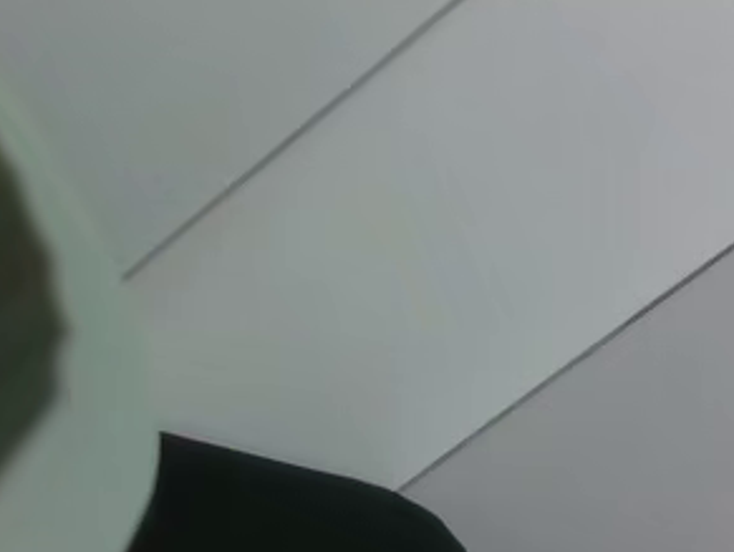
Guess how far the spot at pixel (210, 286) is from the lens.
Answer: 56.5 cm
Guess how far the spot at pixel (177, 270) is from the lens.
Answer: 54.4 cm
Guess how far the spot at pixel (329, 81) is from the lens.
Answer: 50.4 cm
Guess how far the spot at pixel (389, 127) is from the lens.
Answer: 54.7 cm
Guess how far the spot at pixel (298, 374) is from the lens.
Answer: 66.3 cm
